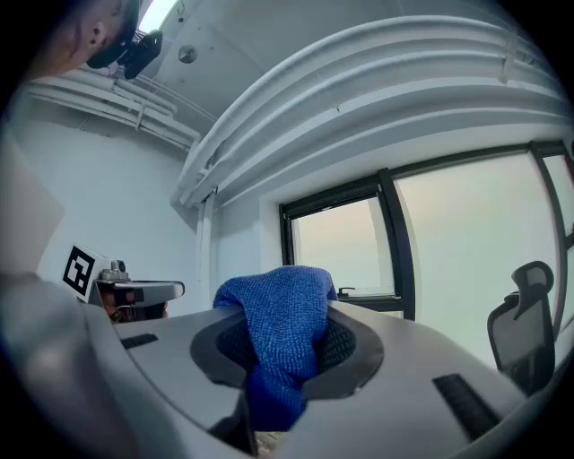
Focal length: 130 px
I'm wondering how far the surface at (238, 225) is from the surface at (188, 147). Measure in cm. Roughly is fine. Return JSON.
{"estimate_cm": 138}

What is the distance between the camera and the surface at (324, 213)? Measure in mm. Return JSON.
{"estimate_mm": 1152}

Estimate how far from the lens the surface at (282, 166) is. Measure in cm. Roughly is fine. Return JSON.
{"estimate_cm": 103}

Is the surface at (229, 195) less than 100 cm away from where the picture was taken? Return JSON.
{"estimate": false}

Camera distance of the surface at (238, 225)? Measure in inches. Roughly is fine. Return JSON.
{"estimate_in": 50}

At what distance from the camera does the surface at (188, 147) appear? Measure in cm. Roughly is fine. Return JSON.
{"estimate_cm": 142}

